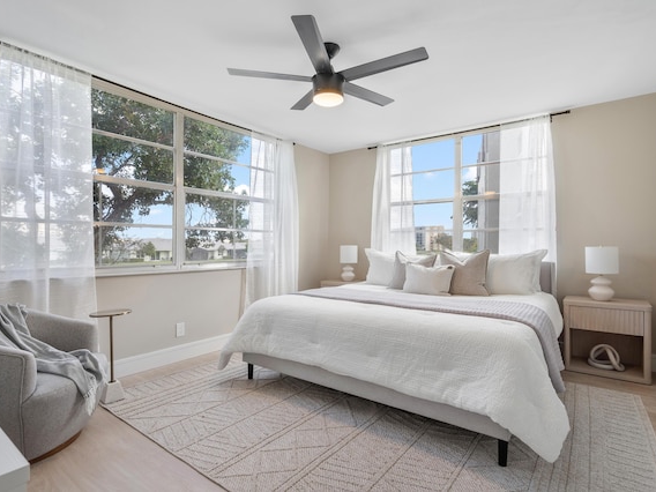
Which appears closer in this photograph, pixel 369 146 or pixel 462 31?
pixel 462 31

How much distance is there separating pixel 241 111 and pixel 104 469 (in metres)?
3.20

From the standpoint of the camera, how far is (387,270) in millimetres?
4068

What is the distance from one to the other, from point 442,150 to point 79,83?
373 centimetres

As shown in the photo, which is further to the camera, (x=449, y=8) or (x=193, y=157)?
(x=193, y=157)

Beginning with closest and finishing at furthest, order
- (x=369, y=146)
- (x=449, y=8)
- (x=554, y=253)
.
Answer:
(x=449, y=8), (x=554, y=253), (x=369, y=146)

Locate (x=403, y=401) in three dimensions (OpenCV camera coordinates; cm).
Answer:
(45, 92, 212)

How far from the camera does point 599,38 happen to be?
92.6 inches

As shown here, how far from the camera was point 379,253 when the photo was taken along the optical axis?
425cm

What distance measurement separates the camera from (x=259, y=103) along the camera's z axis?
3.55 m

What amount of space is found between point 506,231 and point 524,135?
103 cm

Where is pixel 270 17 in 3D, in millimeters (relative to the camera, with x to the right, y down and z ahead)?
(-347, -1396, 2216)

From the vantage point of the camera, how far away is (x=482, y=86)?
10.1ft

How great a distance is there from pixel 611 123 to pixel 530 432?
3188 mm

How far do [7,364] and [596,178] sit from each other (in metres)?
4.65

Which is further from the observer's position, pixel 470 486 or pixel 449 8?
pixel 449 8

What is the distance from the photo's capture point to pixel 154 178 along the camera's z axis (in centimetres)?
350

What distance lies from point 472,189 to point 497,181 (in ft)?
0.92

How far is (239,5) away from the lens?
2.11 meters

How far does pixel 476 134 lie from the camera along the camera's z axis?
4.17 metres

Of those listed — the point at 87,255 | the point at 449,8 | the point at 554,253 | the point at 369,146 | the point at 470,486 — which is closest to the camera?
the point at 470,486

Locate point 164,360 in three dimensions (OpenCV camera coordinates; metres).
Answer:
(-1.53, 1.08, 3.43)

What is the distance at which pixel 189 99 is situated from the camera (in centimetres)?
350
